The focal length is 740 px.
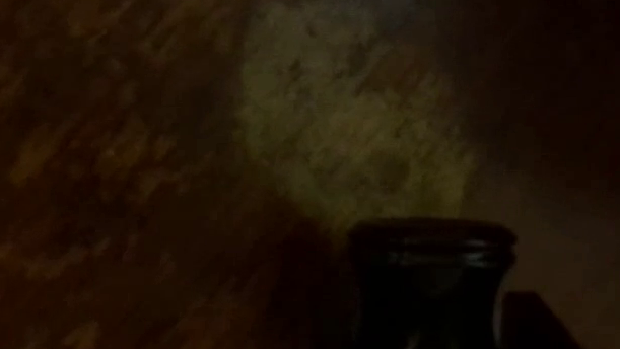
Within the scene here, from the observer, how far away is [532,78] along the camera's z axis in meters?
0.208

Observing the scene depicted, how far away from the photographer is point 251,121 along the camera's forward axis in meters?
0.180

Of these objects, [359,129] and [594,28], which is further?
[594,28]

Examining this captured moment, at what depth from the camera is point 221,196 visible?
0.585ft

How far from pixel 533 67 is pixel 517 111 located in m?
0.013

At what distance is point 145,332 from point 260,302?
2.9 cm

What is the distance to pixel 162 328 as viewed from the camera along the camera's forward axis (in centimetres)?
17.5

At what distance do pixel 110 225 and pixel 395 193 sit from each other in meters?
0.073

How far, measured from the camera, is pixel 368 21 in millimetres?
189

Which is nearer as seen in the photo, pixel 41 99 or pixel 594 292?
pixel 41 99

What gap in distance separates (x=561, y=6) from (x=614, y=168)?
0.050m

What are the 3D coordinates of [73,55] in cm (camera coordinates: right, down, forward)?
(-5.1, -2.6, 16.4)

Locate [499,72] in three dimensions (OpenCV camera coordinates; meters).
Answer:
(0.051, -0.027, 0.204)

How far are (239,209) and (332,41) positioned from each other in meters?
0.047

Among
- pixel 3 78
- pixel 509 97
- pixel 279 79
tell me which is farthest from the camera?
pixel 509 97

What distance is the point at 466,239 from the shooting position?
5.76 inches

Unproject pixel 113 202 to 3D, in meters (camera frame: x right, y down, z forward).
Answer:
(-0.045, 0.006, 0.169)

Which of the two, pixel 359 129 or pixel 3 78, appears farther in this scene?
pixel 359 129

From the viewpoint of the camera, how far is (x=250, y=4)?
17.7 centimetres

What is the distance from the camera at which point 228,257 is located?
18.0 cm

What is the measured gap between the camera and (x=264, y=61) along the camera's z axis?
0.590 feet

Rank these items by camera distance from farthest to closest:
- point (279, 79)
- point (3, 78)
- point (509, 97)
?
point (509, 97) > point (279, 79) > point (3, 78)

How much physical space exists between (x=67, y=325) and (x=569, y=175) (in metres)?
0.143
